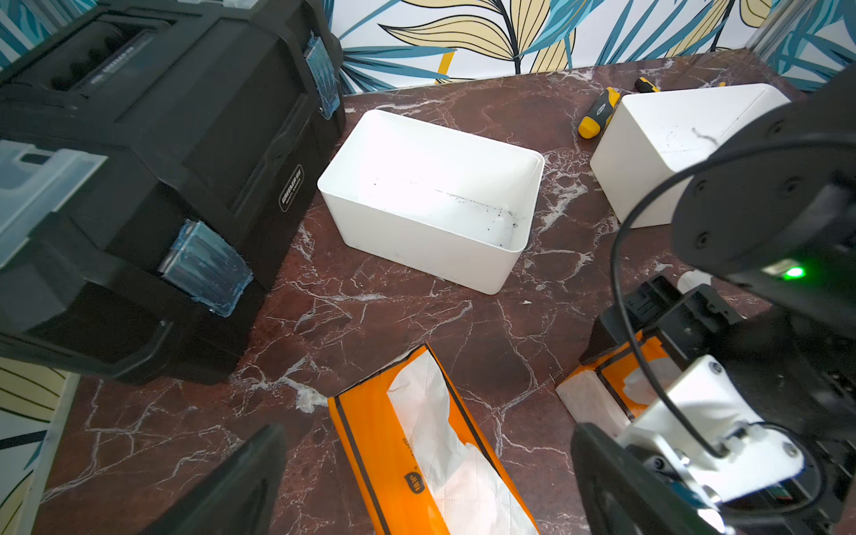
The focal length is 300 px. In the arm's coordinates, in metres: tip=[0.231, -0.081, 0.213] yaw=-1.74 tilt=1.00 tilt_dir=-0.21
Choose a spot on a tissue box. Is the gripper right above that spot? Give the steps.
Tissue box: at (414, 442)
Going straight down, the gripper lands at: (418, 446)
Gap right in the picture ~ -0.002 m
Gap up in the picture ~ 0.002 m
Picture right, in the arm's axes = (cos(yaw), sin(yaw)) = (cos(-1.74), sin(-1.74)) = (-0.168, -0.986)
Picture up, in the arm's axes = (-sin(yaw), cos(yaw)) = (0.986, -0.168)
Move = gap right * picture right + gap up * picture up = -0.002 * (-0.168, -0.986) + 0.002 * (0.986, -0.168) = (0.002, 0.002) m
New position = tip + move = (0.231, -0.081) + (0.002, 0.002) = (0.233, -0.079) m
Distance to move = sqrt(0.002**2 + 0.002**2) = 0.003 m
Lined up (within 0.02 m)? 0.003 < 0.02, so yes
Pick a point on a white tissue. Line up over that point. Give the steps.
White tissue: at (479, 508)
Going straight down, the gripper lands at: (418, 446)
Gap right in the picture ~ 0.040 m
Gap up in the picture ~ -0.033 m
Picture right, in the arm's axes = (cos(yaw), sin(yaw)) = (cos(-1.74), sin(-1.74)) = (-0.168, -0.986)
Picture up, in the arm's axes = (-sin(yaw), cos(yaw)) = (0.986, -0.168)
Move = gap right * picture right + gap up * picture up = 0.040 * (-0.168, -0.986) + (-0.033) * (0.986, -0.168) = (-0.039, -0.034) m
New position = tip + move = (0.231, -0.081) + (-0.039, -0.034) = (0.192, -0.115) m
Distance to move = sqrt((-0.039)**2 + (-0.034)**2) = 0.052 m
Lined up already (within 0.02 m)? 0.052 >= 0.02, so no
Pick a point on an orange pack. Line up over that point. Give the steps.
Orange pack: at (402, 508)
Going straight down, the gripper lands at: (418, 446)
Gap right in the picture ~ -0.010 m
Gap up in the picture ~ -0.032 m
Picture right, in the arm's axes = (cos(yaw), sin(yaw)) = (cos(-1.74), sin(-1.74)) = (-0.168, -0.986)
Picture up, in the arm's axes = (-sin(yaw), cos(yaw)) = (0.986, -0.168)
Move = gap right * picture right + gap up * picture up = -0.010 * (-0.168, -0.986) + (-0.032) * (0.986, -0.168) = (-0.030, 0.015) m
New position = tip + move = (0.231, -0.081) + (-0.030, 0.015) = (0.201, -0.066) m
Distance to move = sqrt((-0.030)**2 + 0.015**2) = 0.034 m
Lined up already (within 0.02 m)? 0.034 >= 0.02, so no
